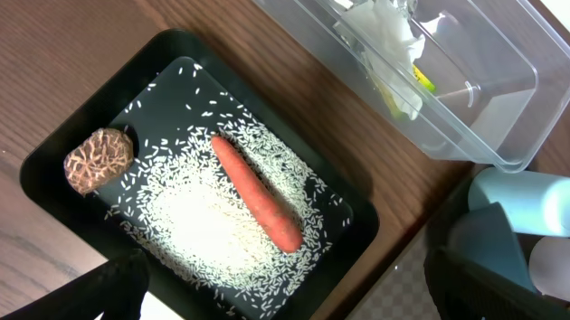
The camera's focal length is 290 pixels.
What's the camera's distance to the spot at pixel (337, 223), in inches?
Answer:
12.5 in
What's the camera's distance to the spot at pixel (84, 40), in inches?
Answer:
10.9 in
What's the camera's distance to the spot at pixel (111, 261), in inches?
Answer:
3.2 in
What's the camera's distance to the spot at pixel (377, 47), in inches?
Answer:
9.1 in
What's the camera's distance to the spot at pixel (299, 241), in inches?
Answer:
11.3 in
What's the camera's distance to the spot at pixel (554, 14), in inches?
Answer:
15.1 in
